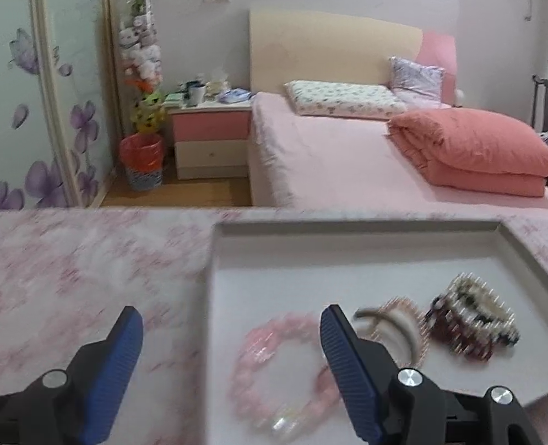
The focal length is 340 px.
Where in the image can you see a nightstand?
(212, 134)

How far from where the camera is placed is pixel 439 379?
0.669 feet

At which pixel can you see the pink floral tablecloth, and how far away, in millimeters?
(41,288), 247 millimeters

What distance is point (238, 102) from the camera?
1847mm

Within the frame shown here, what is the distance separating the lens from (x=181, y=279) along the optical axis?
0.28 metres

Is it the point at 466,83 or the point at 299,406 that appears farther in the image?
the point at 466,83

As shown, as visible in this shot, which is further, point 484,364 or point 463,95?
point 463,95

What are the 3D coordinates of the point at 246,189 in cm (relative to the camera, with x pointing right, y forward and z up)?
(-15.7, 193.6, 18.8)

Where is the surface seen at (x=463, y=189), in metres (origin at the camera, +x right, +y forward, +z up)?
(0.741, 1.166, 0.128)

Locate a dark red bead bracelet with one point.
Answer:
(460,338)

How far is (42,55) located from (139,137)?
2.834 feet

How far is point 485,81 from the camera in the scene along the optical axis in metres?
2.17

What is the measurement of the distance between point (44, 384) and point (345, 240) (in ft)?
0.92

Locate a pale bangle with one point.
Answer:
(394, 327)

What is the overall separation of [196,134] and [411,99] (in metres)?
1.33

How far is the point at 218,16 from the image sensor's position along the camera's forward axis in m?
1.80

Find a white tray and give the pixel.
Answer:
[355, 228]

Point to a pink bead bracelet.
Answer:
[250, 349]

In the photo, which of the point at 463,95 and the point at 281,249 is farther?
the point at 463,95

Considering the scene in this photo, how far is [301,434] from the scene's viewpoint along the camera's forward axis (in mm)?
171

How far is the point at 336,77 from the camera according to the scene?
202.3cm

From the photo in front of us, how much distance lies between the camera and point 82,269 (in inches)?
10.80

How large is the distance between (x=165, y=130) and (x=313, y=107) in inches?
35.06
